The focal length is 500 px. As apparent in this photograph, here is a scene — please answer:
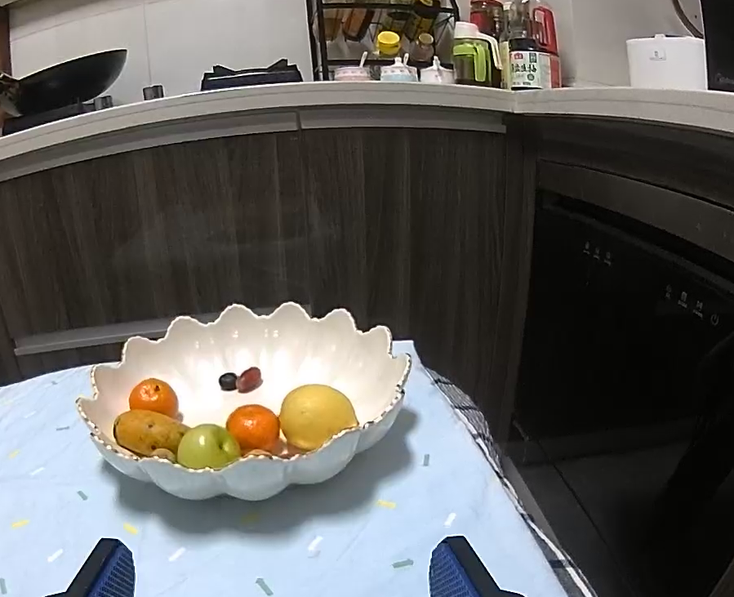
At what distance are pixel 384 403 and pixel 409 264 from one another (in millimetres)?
509

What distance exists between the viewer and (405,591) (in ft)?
0.88

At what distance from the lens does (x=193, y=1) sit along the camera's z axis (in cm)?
112.3

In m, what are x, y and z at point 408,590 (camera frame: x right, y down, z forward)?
(0.031, 0.173, 0.267)

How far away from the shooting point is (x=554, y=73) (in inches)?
33.01

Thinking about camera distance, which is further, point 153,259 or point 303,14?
point 303,14

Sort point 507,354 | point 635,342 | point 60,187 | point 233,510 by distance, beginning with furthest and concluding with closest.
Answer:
point 507,354 > point 60,187 > point 635,342 > point 233,510

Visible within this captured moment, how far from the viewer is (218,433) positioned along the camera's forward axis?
349 mm

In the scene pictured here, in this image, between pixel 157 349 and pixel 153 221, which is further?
pixel 153 221

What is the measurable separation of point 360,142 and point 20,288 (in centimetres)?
65.1

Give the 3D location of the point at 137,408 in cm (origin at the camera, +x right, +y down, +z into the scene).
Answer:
(-20.3, 9.4, 40.7)

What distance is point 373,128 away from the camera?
31.57 inches

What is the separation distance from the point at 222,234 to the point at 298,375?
1.292 feet

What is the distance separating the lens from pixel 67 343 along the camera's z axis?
80.9cm

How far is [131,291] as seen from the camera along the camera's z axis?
0.81m

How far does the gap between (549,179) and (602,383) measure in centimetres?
33.2

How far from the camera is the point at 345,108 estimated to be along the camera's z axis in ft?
2.57
